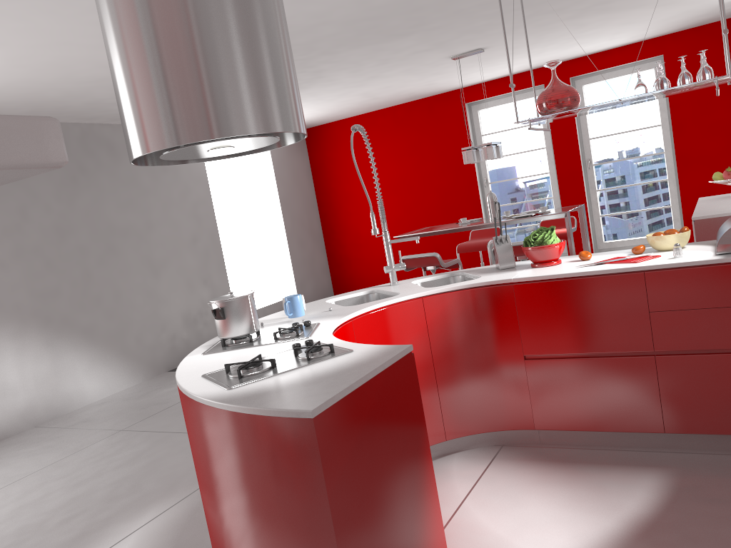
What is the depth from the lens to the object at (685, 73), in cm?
287.3
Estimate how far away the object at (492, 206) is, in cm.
612.8
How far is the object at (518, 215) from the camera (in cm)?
603.3
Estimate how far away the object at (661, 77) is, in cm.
290.1
